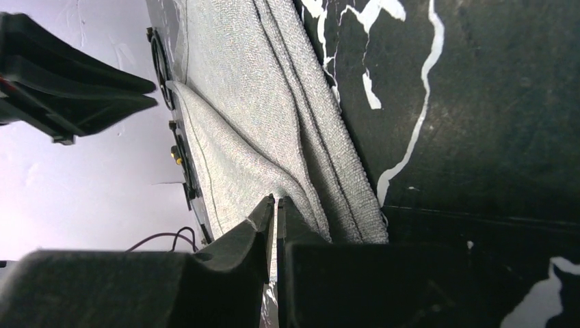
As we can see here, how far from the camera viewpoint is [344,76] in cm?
9.2

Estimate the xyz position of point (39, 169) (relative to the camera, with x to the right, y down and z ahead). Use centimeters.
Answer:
(-55.5, 0.5, 64.8)

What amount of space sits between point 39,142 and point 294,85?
0.744 meters

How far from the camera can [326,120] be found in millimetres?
104

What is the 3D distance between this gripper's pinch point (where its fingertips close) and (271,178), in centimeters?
1.2

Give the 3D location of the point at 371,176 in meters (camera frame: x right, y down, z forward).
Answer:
(0.025, 0.003, 0.091)

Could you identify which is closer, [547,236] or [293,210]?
[547,236]

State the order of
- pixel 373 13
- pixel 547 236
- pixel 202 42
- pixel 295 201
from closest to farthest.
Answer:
pixel 547 236, pixel 373 13, pixel 295 201, pixel 202 42

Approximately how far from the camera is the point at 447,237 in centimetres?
7.1

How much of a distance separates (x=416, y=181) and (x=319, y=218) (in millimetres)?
49

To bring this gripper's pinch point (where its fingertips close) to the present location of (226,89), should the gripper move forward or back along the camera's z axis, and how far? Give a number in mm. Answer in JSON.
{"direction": "forward", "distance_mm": 56}

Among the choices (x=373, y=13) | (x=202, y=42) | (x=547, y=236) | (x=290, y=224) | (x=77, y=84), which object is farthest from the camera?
(x=77, y=84)

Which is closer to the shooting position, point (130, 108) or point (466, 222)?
point (466, 222)

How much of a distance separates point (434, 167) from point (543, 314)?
1.34 inches

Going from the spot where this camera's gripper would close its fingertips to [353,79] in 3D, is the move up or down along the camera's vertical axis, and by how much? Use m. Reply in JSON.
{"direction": "up", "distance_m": 0.044}

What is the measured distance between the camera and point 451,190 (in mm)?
67

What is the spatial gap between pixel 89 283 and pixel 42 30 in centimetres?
32.4

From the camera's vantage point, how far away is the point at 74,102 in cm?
28.2

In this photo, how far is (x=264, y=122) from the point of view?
15.3 centimetres

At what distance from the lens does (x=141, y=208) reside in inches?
31.06

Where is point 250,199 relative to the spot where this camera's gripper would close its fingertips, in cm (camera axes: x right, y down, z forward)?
(-1.7, 0.3, 4.0)

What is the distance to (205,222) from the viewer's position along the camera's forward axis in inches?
23.63

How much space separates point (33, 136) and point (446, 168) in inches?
31.66

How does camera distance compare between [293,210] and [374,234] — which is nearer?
[374,234]

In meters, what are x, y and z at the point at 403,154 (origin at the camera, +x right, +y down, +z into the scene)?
(0.030, -0.003, 0.077)

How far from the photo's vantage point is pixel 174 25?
1.157 ft

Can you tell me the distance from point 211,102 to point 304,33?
16.6cm
